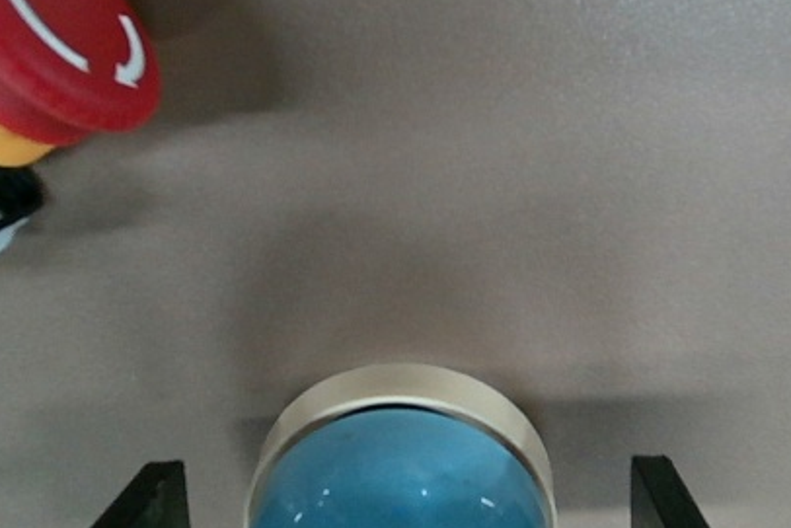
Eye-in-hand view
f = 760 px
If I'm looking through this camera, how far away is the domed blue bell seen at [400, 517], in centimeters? 12.8 cm
